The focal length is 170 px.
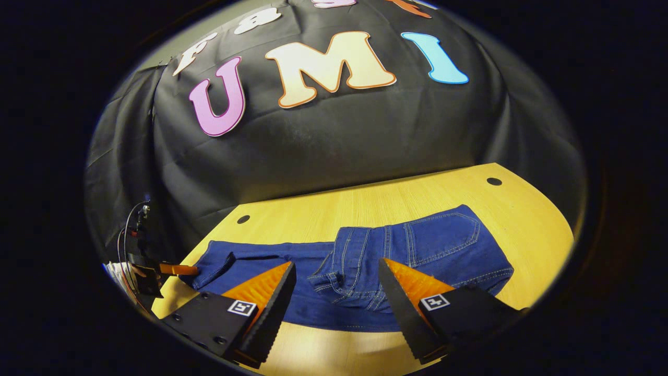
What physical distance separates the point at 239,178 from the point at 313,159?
1.150 feet

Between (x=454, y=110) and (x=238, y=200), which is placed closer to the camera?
(x=454, y=110)

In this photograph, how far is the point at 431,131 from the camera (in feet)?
1.462

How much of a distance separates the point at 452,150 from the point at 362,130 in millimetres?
341

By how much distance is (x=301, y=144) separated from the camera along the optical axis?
0.529 metres

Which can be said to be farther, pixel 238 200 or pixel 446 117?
pixel 238 200

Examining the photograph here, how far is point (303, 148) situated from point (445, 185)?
48.6cm

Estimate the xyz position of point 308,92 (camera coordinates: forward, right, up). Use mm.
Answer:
(419, -80, 347)

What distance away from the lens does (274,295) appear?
0.083m

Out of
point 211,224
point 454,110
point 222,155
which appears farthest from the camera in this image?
point 211,224

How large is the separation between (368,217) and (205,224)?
0.961m

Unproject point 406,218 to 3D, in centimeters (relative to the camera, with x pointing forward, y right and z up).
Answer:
(37.1, 17.5, -7.1)

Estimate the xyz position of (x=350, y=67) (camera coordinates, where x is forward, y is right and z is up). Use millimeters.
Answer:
(361, 50, 424)

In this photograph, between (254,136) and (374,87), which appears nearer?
(374,87)

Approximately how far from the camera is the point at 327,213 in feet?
1.577

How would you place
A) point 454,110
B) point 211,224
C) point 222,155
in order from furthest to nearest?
1. point 211,224
2. point 222,155
3. point 454,110

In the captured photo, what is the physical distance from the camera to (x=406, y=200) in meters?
0.436

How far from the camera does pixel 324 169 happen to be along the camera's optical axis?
577 mm

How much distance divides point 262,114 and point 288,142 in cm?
15.2

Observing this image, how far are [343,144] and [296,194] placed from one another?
29.0cm

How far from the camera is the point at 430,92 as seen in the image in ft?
1.215

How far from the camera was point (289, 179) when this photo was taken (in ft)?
2.013

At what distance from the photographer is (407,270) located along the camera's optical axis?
11.3cm
